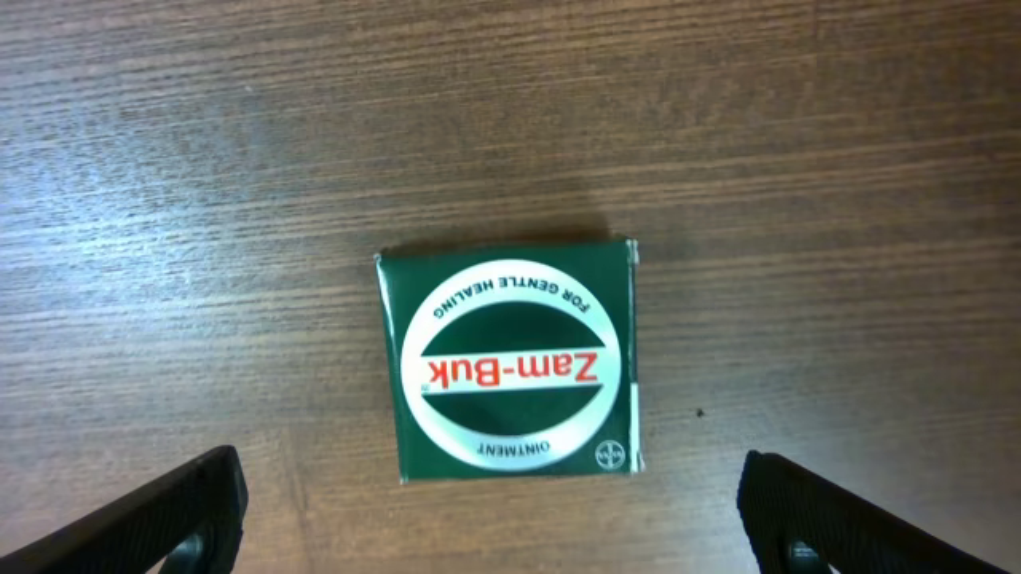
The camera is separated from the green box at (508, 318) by 5.1 inches.
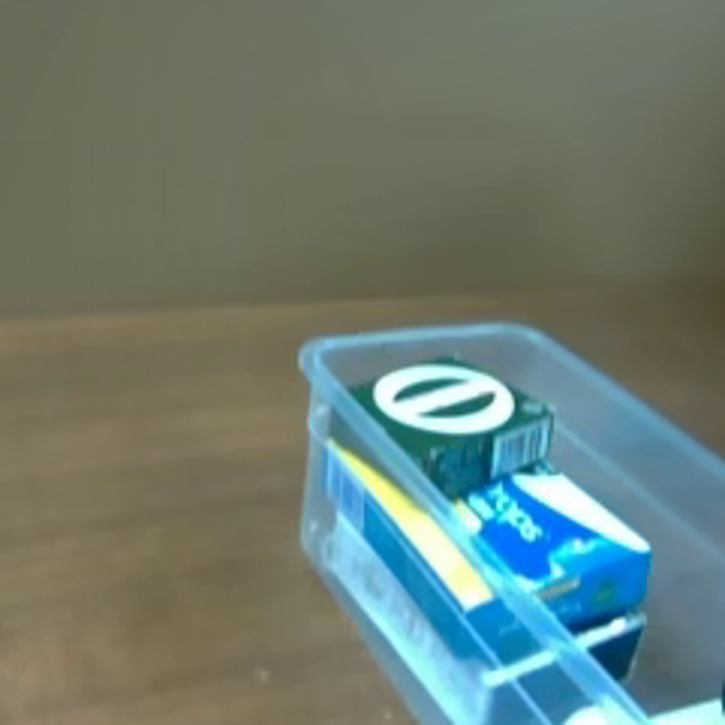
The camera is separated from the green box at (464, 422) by 15.0 inches.
